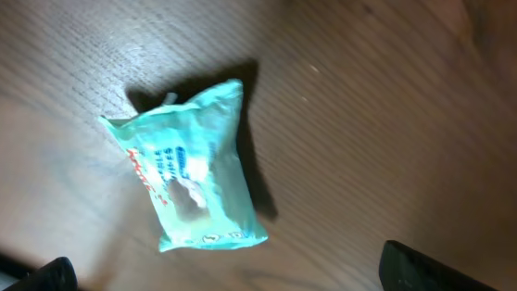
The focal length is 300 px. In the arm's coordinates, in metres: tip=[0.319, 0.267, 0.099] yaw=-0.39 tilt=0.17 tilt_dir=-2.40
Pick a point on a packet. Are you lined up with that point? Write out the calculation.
Packet: pixel (176, 140)
Going straight down, the gripper lands at: (229, 145)
Error right in the image: about -0.027 m
Error up in the image: about 0.005 m
Image right, in the arm's axes = (cos(yaw), sin(yaw)) = (cos(-0.39), sin(-0.39)) = (0.925, -0.380)
Image up, in the arm's axes = (-sin(yaw), cos(yaw)) = (0.380, 0.925)
Move = error right * image right + error up * image up = -0.027 * (0.925, -0.380) + 0.005 * (0.380, 0.925) = (-0.023, 0.015) m
Goal = tip + move = (0.319, 0.267) + (-0.023, 0.015) = (0.296, 0.282) m
Length of the move = sqrt((-0.023)^2 + 0.015^2) = 0.027 m
Lined up (within 0.02 m)? 0.027 >= 0.02, so no
